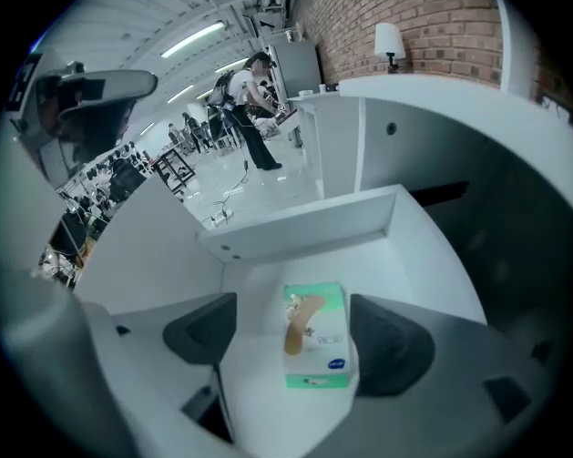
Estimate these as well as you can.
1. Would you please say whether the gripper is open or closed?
The gripper is open.
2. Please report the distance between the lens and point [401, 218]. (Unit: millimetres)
Depth: 150 mm.
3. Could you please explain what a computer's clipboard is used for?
A clipboard temporarily holds copied or cut data so that it can be pasted elsewhere.
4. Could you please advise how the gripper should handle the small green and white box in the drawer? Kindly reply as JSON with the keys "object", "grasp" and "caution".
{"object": "small green and white box", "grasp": "close the fingers gently on its two opposite sides and lift it straight up", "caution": "avoid squeezing hard, as the box could be crushed, and keep clear of the drawer walls"}
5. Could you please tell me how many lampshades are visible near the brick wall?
There is one lampshade near the brick wall.
